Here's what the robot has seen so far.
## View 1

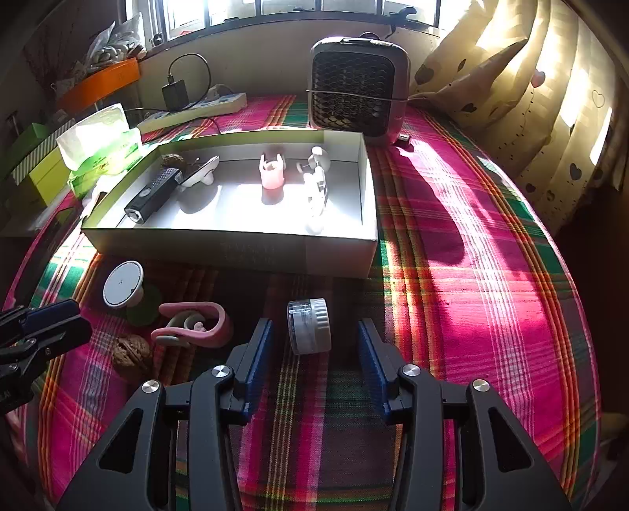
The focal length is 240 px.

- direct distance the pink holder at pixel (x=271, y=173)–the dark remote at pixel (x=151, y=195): 113 millimetres.
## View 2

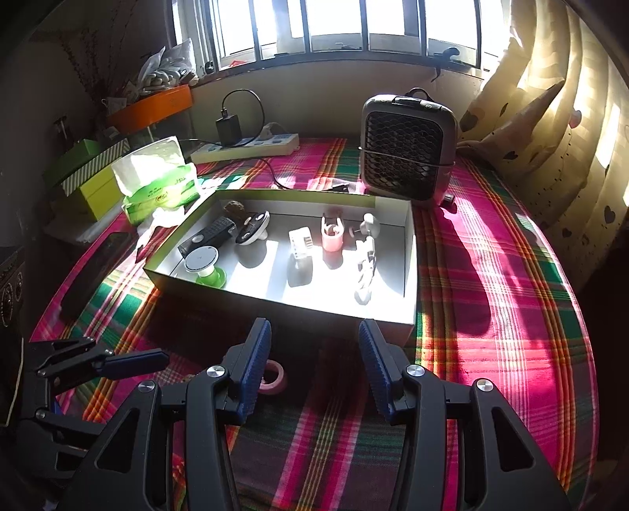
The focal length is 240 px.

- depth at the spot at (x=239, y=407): 66 millimetres.
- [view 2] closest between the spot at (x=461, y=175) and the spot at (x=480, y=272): The spot at (x=480, y=272).
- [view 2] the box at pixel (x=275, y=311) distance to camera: 166 millimetres.
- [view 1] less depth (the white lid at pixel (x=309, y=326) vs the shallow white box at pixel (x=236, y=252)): The white lid.
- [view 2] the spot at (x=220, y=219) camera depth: 258 millimetres.
